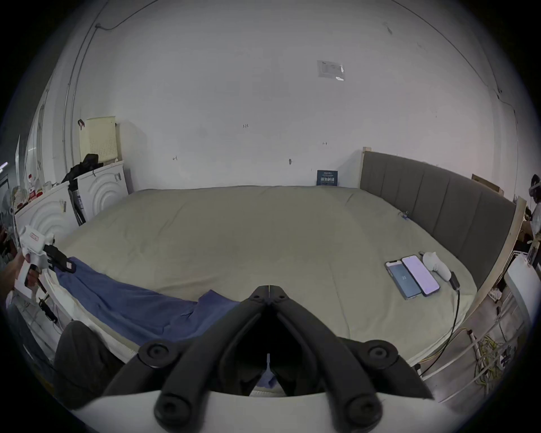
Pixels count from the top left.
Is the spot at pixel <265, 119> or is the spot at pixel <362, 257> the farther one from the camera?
Ranking the spot at pixel <265, 119> and the spot at pixel <362, 257> by depth, the farther comes out as the spot at pixel <265, 119>.
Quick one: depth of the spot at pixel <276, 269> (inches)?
The distance between the lens and the spot at pixel <276, 269> is 17.1 in.
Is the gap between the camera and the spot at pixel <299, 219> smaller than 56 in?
yes
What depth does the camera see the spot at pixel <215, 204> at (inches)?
The z-distance from the camera to the spot at pixel <215, 204> is 34.5 in.
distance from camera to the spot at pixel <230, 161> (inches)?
The camera sees the spot at pixel <230, 161> at a depth of 48.7 in.
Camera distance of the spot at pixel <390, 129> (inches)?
The camera is separated from the spot at pixel <390, 129> by 42.0 in.
